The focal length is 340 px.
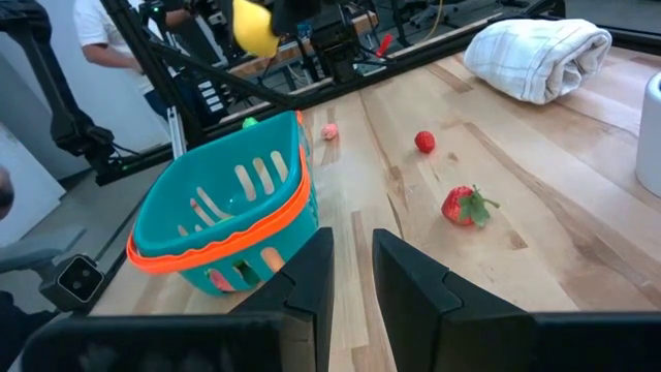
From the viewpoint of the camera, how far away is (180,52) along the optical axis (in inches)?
26.84

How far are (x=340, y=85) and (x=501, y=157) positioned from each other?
44.0cm

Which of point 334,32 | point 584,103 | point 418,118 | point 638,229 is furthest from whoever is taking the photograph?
point 334,32

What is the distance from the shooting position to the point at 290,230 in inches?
11.04

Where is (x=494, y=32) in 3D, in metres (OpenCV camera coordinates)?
(0.235, -0.218, 0.476)

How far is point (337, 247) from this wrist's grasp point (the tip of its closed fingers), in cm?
22.7

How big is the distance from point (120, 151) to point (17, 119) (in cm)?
383.5

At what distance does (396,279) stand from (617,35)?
1.940 feet

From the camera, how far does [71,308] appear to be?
37.9cm

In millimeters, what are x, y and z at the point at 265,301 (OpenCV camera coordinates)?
(-11, 21, 61)

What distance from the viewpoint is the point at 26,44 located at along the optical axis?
0.660m

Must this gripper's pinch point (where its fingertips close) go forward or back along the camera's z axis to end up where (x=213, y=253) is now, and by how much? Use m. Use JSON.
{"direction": "forward", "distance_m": 0.148}

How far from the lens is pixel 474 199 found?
0.921 feet

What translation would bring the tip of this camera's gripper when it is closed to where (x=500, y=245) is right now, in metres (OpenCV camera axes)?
(0.125, 0.029, 0.157)

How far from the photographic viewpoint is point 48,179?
11.788ft

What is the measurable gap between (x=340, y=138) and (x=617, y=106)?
1.131ft

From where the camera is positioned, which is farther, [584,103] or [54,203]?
[54,203]

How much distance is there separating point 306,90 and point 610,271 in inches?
26.80

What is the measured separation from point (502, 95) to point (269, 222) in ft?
1.272

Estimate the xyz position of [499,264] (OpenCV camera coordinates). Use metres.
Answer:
(0.128, 0.059, 0.252)

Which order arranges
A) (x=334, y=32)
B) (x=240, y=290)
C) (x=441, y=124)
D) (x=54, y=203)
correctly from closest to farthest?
(x=240, y=290)
(x=441, y=124)
(x=334, y=32)
(x=54, y=203)

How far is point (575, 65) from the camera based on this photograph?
1.246ft

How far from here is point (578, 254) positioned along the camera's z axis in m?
0.236

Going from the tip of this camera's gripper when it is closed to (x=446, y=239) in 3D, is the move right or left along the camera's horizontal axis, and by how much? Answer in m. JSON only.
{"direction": "right", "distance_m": 0.091}

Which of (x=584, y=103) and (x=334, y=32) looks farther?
(x=334, y=32)

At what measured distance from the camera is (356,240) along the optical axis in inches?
13.03
